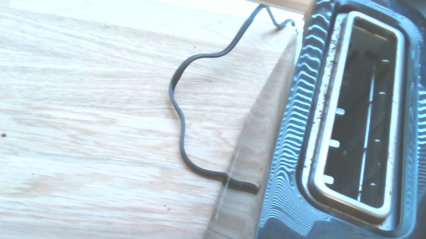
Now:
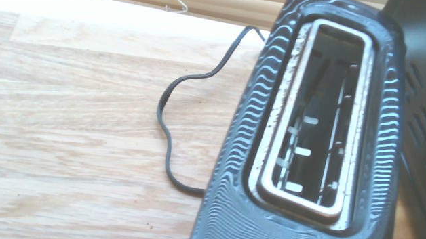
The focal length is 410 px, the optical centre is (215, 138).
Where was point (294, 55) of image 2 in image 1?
[330, 48]
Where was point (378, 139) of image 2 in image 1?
[417, 139]
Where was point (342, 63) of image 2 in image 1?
[371, 55]
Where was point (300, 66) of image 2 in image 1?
[339, 61]
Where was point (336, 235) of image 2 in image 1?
[387, 236]
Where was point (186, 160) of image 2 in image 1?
[199, 142]
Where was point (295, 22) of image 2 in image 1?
[331, 13]
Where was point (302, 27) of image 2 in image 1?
[336, 18]
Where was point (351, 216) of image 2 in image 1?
[398, 216]
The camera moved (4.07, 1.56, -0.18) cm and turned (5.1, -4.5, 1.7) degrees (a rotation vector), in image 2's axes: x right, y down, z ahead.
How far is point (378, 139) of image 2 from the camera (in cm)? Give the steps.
Same point in image 1: (417, 139)
Lens distortion: small
With the camera's turn undone = (417, 139) rotated by (-5.1, 4.5, -1.7) degrees = (460, 170)
Shift in x = 460 − 378 = 82 px
Pixels from centre = 460 − 215 = 245 px
Depth = (focal length × move right − pixels from centre × move ahead) / shift = (410 × 4.07 − 245 × (-0.18)) / 82 = (1668.7 − (-44.1)) / 82 = 1712.8 / 82 = 20.9 cm
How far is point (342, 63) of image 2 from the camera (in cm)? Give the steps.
Same point in image 1: (371, 55)
Lens distortion: small
With the camera's turn undone = (371, 55) rotated by (-5.1, 4.5, -1.7) degrees = (404, 85)
Shift in x = 404 − 342 = 62 px
Pixels from centre = 404 − 215 = 189 px
Depth = (focal length × move right − pixels from centre × move ahead) / shift = (410 × 4.07 − 189 × (-0.18)) / 62 = (1668.7 − (-34.02)) / 62 = 1702.72 / 62 = 27.5 cm
